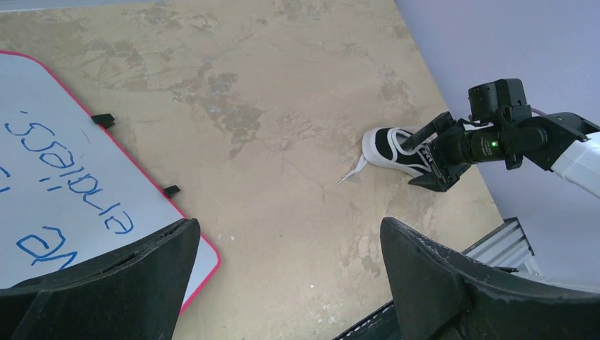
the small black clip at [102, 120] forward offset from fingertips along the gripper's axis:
11 in
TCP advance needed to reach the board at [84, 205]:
5 in
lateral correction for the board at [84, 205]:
Left
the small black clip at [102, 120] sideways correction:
Left 12 in
